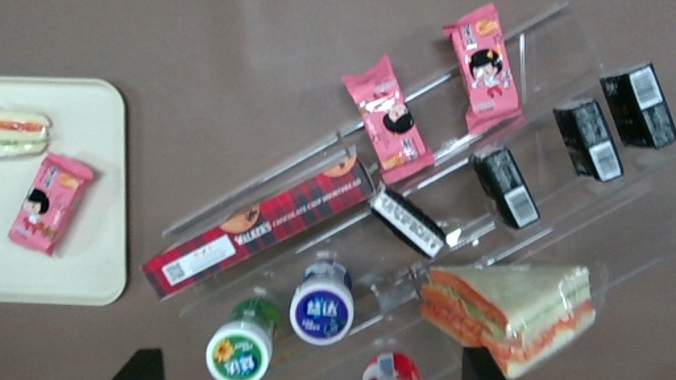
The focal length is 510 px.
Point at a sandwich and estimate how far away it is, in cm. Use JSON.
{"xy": [521, 312], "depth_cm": 35.1}
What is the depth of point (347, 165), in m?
0.480
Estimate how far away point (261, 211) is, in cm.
48.5
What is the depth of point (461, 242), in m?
0.587
